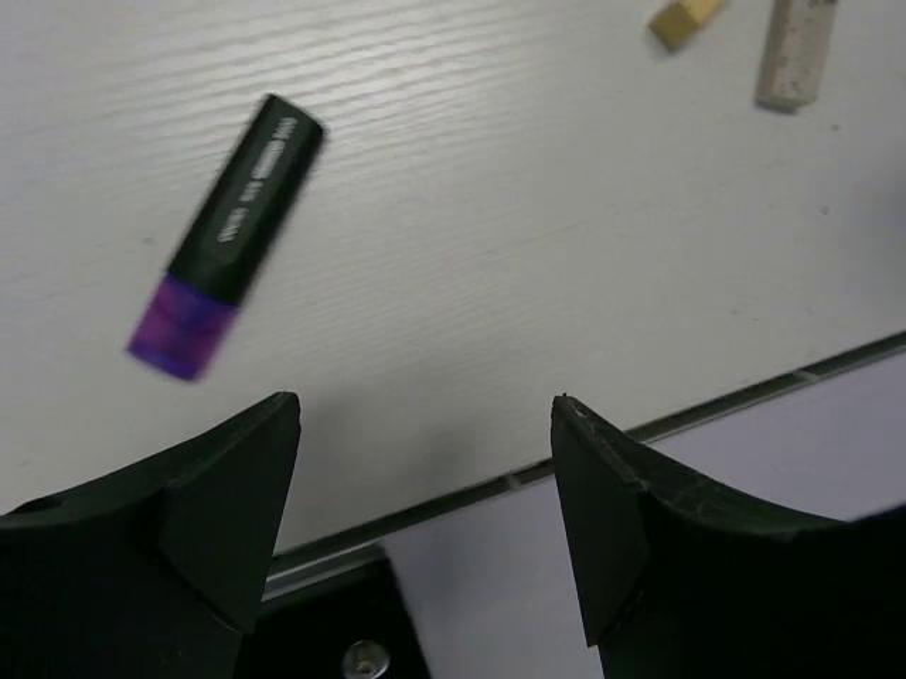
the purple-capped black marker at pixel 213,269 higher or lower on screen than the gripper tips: Higher.
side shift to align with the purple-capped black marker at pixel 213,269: Left 3 inches.
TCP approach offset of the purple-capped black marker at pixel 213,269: 2 inches.
